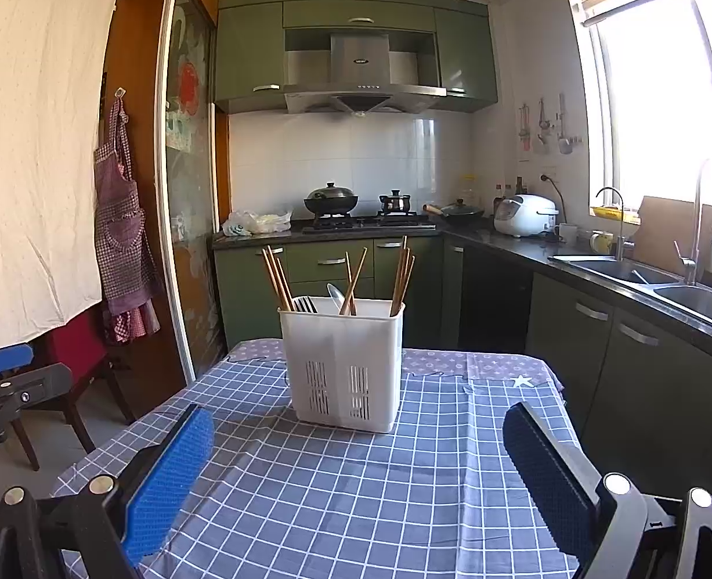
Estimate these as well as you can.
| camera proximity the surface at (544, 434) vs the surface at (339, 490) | the surface at (544, 434) |
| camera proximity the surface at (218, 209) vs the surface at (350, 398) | the surface at (350, 398) |
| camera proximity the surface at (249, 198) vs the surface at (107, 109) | the surface at (107, 109) |
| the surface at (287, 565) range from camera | 24 cm |
